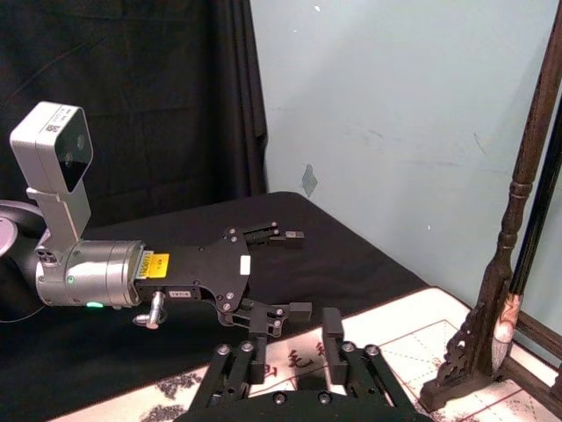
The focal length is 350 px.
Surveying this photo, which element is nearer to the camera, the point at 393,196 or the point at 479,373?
the point at 479,373

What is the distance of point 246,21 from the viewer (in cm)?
82.4

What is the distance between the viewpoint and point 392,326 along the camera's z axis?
40.9 centimetres

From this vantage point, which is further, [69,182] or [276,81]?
[276,81]

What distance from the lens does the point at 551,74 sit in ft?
0.660

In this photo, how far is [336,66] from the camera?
1.904ft

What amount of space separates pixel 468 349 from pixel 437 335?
91mm

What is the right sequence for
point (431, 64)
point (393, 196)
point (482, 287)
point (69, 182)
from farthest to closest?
point (393, 196) → point (431, 64) → point (482, 287) → point (69, 182)

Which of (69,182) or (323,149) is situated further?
(323,149)

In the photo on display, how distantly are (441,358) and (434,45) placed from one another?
35.3 cm

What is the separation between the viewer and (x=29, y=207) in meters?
0.321

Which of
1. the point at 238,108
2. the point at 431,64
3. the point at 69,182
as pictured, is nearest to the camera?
the point at 69,182

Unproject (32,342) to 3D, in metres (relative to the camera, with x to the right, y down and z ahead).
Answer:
(-0.300, 0.160, 0.416)

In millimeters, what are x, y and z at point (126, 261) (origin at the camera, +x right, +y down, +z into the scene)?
(-128, 43, 290)

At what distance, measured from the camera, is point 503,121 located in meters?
0.350

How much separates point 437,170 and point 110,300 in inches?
15.63

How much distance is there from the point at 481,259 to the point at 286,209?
1.296ft

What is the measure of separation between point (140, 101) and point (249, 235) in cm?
61.8

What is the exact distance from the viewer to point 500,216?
0.374 metres

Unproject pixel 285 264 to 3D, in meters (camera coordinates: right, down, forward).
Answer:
(0.011, 0.084, 0.544)

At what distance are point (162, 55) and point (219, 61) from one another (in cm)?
13.6

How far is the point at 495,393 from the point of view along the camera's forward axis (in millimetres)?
324

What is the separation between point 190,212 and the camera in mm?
738
